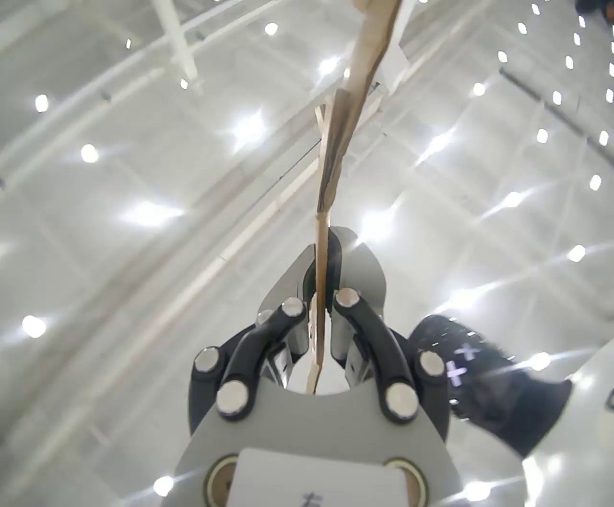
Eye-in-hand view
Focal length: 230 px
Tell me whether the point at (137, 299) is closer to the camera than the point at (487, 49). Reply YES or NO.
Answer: YES
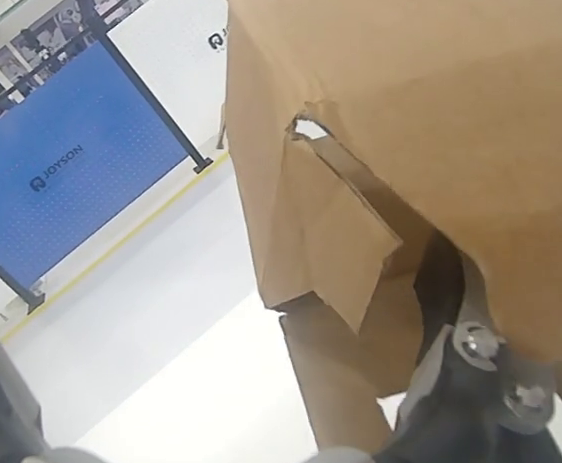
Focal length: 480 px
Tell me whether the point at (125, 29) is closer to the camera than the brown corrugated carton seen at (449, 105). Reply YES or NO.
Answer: NO
